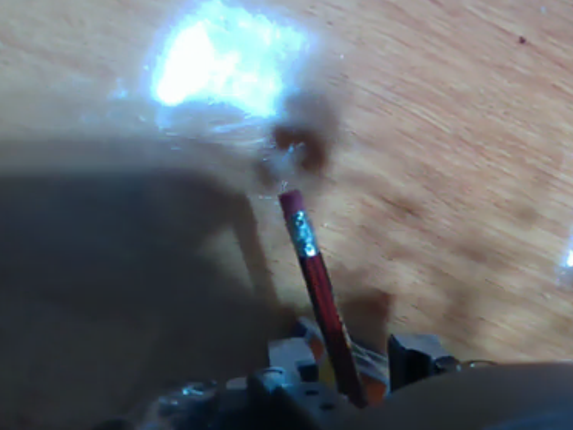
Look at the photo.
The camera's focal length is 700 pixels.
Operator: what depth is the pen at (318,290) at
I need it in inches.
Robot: roughly 8.4 in
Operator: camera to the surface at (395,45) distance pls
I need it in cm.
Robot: roughly 27.1 cm
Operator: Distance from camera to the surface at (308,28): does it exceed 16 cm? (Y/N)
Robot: Y
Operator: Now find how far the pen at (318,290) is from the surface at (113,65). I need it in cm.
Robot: roughly 11.1 cm
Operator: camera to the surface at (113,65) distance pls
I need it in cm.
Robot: roughly 24.8 cm
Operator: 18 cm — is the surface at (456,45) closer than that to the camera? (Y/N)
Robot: N
